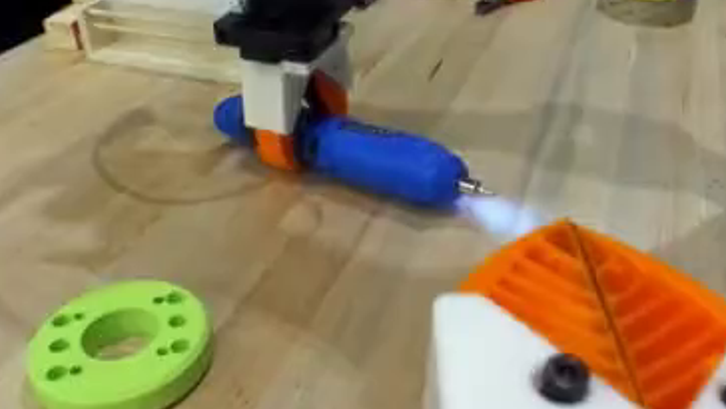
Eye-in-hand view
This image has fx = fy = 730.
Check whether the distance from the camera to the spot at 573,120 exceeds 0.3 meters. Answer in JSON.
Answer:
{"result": true}
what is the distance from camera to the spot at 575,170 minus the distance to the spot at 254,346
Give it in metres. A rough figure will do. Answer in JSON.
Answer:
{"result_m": 0.14}
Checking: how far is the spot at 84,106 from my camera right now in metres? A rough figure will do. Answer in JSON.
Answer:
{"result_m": 0.64}
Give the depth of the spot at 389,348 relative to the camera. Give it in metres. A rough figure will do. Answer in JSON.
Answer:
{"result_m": 0.39}
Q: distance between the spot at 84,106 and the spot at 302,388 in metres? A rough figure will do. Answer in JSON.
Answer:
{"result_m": 0.39}
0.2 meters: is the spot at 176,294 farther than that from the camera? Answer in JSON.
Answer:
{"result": true}
